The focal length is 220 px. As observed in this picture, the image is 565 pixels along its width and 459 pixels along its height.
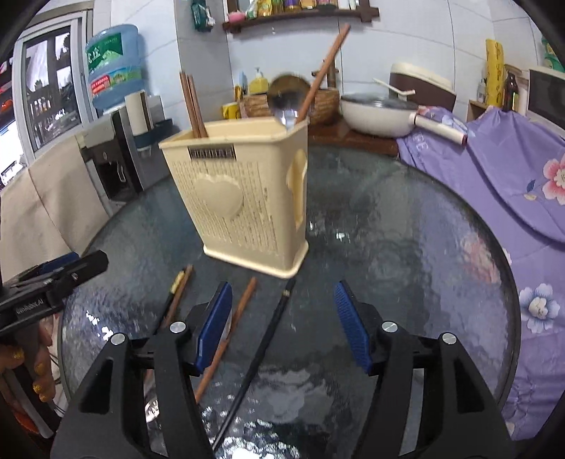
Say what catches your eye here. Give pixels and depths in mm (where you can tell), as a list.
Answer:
- black chopstick (263, 353): 174 mm
- white pan (378, 113): 545 mm
- brown chopstick (231, 331): 194 mm
- cream perforated utensil holder (240, 197): 187 mm
- purple flowered cloth (512, 177)
- metal spoon (286, 98): 162 mm

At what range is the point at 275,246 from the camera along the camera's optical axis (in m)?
0.22

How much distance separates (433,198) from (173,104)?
997 mm

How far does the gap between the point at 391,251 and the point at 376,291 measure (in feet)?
0.22

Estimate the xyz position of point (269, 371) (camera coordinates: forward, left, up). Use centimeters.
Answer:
(15.9, 1.2, -12.6)

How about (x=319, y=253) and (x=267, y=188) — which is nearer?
(x=267, y=188)

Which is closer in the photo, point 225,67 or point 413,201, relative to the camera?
point 413,201

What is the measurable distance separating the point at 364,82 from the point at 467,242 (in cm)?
93.8

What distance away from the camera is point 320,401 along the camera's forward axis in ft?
0.44

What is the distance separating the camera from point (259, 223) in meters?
0.20

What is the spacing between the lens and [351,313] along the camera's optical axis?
0.284 ft

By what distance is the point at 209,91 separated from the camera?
2.765ft

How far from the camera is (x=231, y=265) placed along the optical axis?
0.868ft

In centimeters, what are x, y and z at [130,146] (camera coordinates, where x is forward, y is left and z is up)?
(66.2, 60.4, 32.2)

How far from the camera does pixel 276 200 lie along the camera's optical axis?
0.17m

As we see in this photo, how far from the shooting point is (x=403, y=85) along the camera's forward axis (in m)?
0.61

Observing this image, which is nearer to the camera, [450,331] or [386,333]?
[386,333]

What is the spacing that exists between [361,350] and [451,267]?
24.2 centimetres
